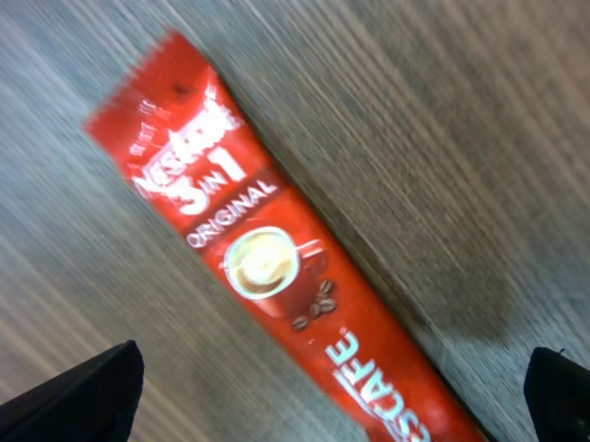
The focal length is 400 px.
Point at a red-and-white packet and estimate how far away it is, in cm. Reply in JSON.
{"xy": [170, 128], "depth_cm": 9.7}
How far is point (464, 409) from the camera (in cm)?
11.4
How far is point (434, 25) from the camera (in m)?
0.091
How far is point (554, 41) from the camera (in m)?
0.090
